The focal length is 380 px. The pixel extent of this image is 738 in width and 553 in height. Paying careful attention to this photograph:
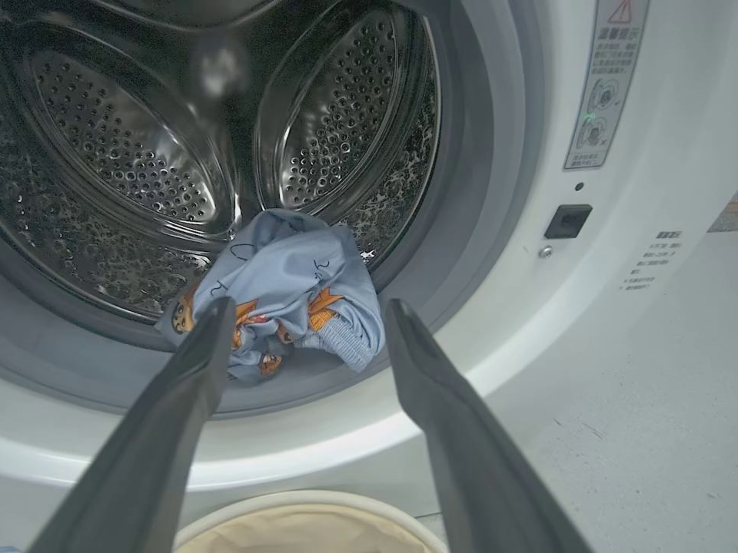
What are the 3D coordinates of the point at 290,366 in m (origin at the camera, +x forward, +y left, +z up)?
(0.288, 0.060, -0.070)

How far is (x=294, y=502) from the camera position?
1.148 feet

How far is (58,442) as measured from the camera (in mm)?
255

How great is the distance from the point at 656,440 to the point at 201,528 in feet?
2.48

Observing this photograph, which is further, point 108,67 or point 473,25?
point 108,67

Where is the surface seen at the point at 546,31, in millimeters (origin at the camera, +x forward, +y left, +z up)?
(158, -72, 101)

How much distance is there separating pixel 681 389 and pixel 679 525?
304 millimetres

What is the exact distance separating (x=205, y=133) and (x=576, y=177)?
402mm

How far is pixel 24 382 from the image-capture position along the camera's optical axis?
0.689ft

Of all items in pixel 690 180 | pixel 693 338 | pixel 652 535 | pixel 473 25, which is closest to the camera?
pixel 473 25

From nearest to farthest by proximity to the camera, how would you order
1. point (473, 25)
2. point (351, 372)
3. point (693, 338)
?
point (473, 25) → point (351, 372) → point (693, 338)

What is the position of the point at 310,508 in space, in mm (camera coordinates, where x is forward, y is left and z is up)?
(355, 55, -219)

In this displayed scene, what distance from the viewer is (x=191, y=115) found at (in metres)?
0.42

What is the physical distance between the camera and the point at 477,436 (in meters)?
0.07

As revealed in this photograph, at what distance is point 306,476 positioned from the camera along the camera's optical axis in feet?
1.16

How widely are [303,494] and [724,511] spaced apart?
27.36 inches

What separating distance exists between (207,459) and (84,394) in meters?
0.13

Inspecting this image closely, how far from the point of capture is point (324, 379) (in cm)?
29.0

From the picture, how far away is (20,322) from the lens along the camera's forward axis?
0.661 feet

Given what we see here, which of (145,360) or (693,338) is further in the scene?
(693,338)

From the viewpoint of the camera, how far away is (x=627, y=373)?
0.82 m

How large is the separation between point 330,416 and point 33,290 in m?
0.24

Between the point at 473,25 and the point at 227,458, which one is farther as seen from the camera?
the point at 227,458
